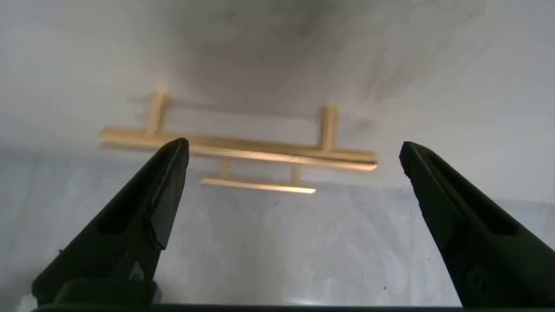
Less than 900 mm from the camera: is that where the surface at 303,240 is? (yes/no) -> Yes
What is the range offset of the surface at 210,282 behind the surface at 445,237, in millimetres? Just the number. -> 452
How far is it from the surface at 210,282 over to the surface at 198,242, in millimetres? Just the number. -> 80
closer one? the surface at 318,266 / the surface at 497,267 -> surface at 497,267
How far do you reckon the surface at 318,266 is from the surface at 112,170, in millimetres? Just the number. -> 464
